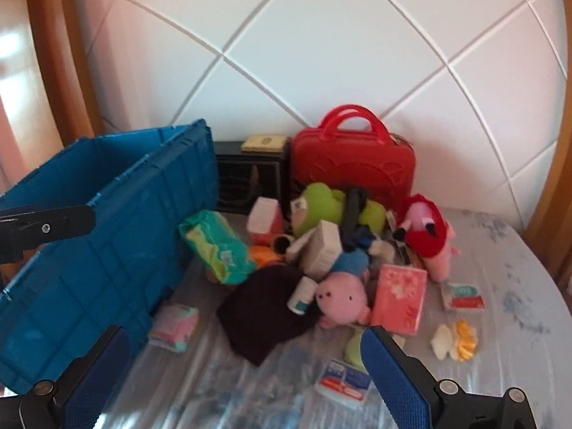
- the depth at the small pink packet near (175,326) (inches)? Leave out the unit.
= 18.9
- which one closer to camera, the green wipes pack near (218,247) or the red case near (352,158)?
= green wipes pack
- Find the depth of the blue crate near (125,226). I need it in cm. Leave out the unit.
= 36.0
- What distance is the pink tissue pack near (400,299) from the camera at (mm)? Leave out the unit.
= 426
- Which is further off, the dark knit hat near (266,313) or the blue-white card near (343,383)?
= dark knit hat
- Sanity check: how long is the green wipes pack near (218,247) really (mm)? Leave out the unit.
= 148
